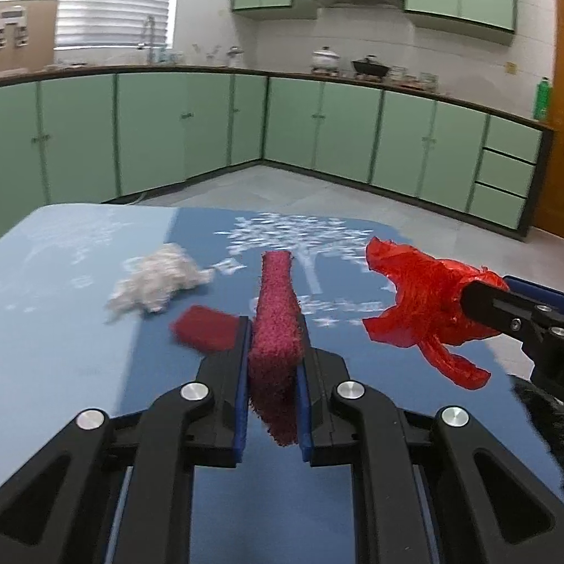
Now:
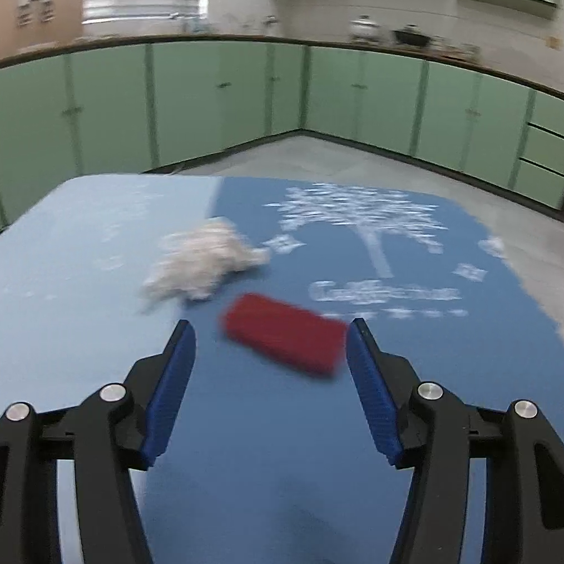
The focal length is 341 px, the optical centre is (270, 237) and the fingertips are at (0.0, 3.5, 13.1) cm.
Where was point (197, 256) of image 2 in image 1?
[152, 276]
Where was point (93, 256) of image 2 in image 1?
[66, 275]
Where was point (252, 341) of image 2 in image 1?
[197, 345]
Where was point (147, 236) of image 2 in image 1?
[113, 259]
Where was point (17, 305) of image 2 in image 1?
out of view
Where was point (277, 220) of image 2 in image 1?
[226, 246]
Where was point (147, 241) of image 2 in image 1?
[112, 263]
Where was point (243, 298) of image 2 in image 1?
[191, 310]
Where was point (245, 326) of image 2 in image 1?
[192, 332]
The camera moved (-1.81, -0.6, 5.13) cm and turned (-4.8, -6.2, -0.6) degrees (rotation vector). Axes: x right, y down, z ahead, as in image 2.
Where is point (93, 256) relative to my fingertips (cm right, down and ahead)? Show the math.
Same point in image 1: (66, 275)
Lens distortion: too large to triangulate
Depth ≈ 29.6 cm
Right of the camera ≈ -17.0 cm
Down from the camera ≈ 1.8 cm
From the fingertips = (right, down, depth) − fingertips = (-17.0, 1.8, 29.6) − (0.0, 3.5, 13.1) = (-17.0, -1.7, 16.5) cm
Would closing now pinch that exact spot? no
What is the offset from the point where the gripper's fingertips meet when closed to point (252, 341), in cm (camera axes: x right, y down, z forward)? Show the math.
Same point in image 1: (197, 345)
Lens distortion: too large to triangulate
Depth ≈ 21.5 cm
Right of the camera ≈ -1.2 cm
Down from the camera ≈ 6.8 cm
From the fingertips = (right, down, depth) − fingertips = (-1.2, 6.8, 21.5) − (0.0, 3.5, 13.1) = (-1.2, 3.3, 8.4) cm
Would closing now pinch that exact spot? no
